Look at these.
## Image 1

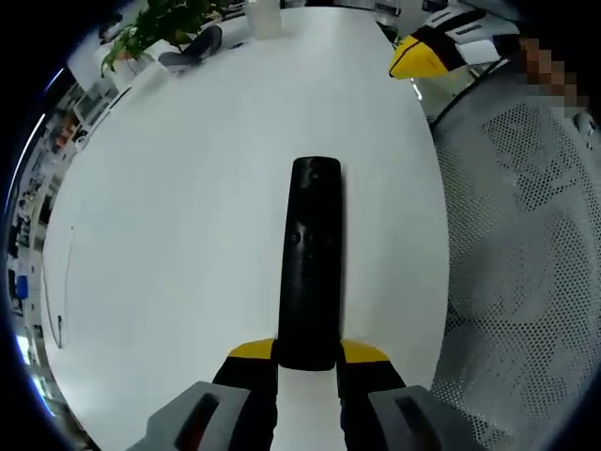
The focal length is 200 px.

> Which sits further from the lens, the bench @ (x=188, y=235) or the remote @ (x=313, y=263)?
bench
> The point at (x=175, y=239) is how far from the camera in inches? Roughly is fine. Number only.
6
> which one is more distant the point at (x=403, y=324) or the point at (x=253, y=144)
point at (x=253, y=144)
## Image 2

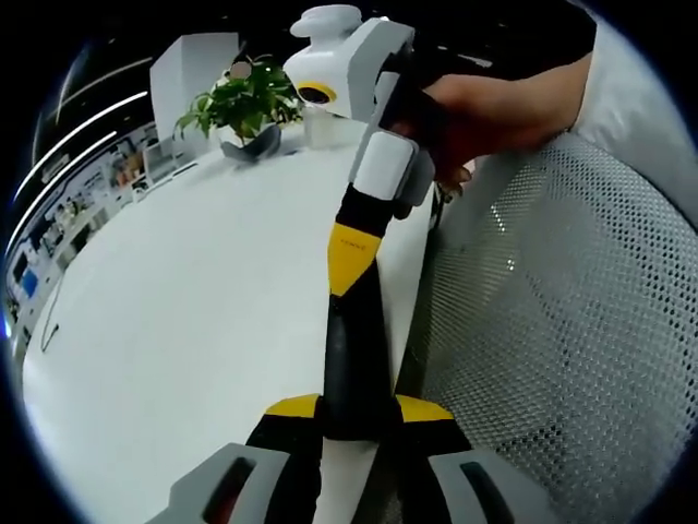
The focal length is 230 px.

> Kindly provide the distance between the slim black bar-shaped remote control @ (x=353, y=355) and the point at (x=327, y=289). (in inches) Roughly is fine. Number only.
3
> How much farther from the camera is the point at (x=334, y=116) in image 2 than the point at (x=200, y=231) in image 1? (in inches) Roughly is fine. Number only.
13
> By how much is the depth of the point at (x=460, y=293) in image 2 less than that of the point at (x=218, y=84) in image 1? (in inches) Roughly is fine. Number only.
2
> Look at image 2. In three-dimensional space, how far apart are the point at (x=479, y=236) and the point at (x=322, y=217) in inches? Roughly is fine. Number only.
7
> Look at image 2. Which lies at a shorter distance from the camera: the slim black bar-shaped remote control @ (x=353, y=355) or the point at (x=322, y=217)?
slim black bar-shaped remote control @ (x=353, y=355)
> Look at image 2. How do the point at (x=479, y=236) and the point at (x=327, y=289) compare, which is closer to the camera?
point at (x=479, y=236)
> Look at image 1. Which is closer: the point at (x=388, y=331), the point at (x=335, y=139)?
point at (x=388, y=331)
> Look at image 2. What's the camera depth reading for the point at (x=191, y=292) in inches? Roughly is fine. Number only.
8
